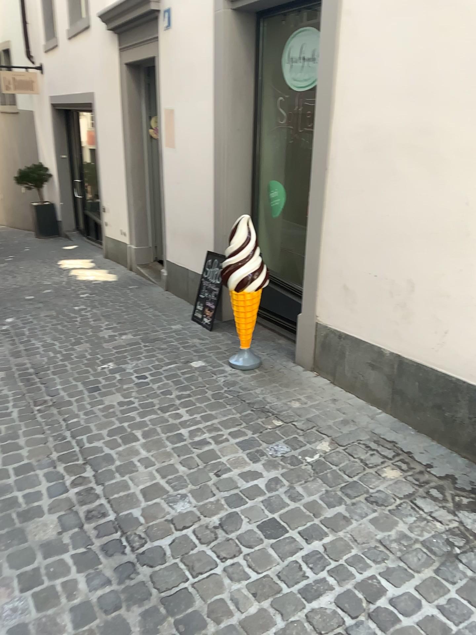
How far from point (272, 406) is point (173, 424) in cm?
54

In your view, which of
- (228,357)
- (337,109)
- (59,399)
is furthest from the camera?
(228,357)

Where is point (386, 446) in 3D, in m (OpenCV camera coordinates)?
(0.67, 0.59, 2.39)

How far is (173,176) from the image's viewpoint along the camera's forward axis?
4973 millimetres

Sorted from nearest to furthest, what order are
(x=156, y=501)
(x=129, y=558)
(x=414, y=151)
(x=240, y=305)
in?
1. (x=129, y=558)
2. (x=156, y=501)
3. (x=414, y=151)
4. (x=240, y=305)

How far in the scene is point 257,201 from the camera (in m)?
4.22

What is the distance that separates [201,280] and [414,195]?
228cm

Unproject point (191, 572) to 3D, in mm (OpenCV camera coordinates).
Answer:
(-159, 851, 1748)

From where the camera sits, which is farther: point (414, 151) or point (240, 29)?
point (240, 29)

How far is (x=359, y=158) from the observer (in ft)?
8.54

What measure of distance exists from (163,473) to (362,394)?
1.18 metres

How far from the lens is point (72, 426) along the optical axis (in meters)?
2.67

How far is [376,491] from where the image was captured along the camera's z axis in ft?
6.89

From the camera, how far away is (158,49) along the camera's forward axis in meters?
4.85

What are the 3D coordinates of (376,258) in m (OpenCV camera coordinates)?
(0.68, -0.28, 2.60)

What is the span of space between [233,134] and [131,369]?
187cm

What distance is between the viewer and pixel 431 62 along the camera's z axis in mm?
2143

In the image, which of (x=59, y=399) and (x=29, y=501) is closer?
(x=29, y=501)

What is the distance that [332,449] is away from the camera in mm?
2398

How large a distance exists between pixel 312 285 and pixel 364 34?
1.32 meters

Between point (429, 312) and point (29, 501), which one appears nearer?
point (29, 501)

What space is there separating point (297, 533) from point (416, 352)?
102 cm

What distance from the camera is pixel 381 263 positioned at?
2.57m
